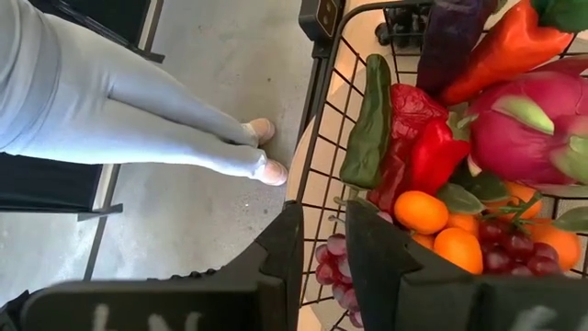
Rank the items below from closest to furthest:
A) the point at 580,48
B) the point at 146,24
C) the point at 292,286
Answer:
the point at 292,286 < the point at 580,48 < the point at 146,24

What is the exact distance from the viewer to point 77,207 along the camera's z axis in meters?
1.475

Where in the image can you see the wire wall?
(307, 170)

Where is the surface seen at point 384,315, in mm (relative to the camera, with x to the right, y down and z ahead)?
(22, 36, 70)

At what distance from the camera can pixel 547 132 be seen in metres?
0.174

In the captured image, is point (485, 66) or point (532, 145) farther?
point (485, 66)

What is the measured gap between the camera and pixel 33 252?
1768mm

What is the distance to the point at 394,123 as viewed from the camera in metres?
0.278

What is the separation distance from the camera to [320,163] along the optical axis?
360 mm

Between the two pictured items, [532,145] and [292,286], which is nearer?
[292,286]

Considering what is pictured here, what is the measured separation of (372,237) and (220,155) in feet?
2.924

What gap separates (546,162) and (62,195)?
5.845 ft

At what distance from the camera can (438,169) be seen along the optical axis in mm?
248

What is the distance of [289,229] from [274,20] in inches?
60.10

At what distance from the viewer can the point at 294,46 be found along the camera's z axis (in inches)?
52.88

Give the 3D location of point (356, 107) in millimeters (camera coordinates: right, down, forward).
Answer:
(79, -69, 359)

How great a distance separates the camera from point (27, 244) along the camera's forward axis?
181.5 centimetres

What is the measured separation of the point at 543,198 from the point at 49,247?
224.1 centimetres
